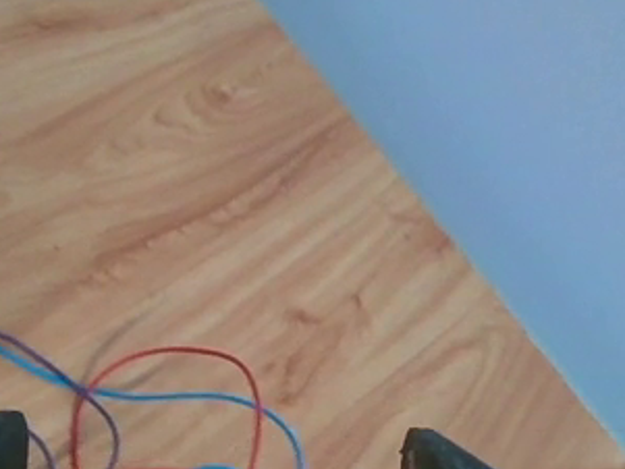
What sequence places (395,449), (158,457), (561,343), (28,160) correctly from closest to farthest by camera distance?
1. (158,457)
2. (28,160)
3. (395,449)
4. (561,343)

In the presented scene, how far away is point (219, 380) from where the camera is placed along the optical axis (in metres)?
0.317

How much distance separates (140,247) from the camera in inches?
12.96

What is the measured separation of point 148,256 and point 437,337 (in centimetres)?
16.4

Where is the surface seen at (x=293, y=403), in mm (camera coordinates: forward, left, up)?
(336, 8, -71)

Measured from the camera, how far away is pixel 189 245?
348 millimetres

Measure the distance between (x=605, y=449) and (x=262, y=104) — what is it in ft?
0.874

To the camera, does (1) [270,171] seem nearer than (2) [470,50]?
Yes

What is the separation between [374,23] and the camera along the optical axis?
535 mm

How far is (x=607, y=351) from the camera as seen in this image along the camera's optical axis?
1.740ft

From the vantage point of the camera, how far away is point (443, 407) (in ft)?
1.291

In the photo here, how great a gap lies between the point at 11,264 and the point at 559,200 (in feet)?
1.131

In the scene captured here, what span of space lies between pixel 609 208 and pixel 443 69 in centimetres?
12.9

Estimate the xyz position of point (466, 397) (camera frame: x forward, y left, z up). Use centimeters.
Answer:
(40.9, -7.6, -8.2)

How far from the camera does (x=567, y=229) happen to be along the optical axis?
0.518 metres

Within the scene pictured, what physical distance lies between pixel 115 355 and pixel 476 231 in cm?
31.2

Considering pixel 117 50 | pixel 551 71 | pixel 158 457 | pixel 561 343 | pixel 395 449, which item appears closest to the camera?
pixel 158 457

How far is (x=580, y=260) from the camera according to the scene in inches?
20.50

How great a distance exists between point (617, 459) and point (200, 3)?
1.115ft

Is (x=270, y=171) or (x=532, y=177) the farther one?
(x=532, y=177)

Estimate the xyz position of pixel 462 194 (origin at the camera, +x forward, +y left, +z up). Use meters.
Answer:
(0.542, -0.094, 0.024)

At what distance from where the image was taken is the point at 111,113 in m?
0.361

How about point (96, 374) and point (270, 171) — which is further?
point (270, 171)
